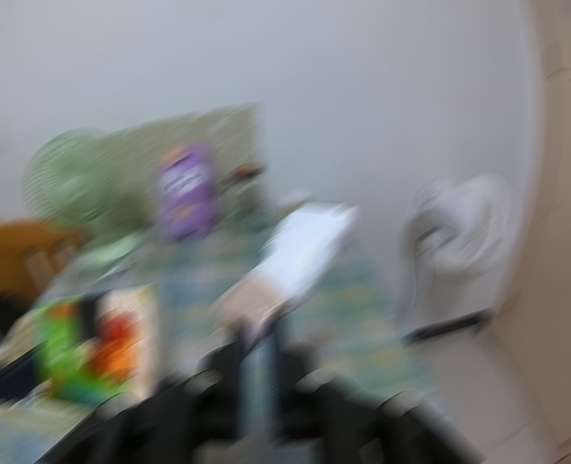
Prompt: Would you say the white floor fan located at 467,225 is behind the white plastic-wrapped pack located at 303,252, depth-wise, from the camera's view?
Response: Yes.

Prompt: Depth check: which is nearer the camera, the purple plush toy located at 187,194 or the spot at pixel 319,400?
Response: The spot at pixel 319,400.

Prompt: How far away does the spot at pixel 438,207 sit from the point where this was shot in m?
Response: Approximately 0.602m.

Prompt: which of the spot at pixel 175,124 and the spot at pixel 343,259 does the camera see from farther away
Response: The spot at pixel 175,124.

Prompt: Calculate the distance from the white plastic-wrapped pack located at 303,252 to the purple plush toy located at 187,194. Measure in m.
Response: Approximately 0.531m.

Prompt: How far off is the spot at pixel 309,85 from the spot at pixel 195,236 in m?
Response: Approximately 0.464m.

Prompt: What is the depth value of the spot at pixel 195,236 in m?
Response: Approximately 0.645m.

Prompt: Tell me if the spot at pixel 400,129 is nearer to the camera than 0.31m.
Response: No.

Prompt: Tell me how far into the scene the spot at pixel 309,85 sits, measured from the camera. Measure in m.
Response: Approximately 0.622m.

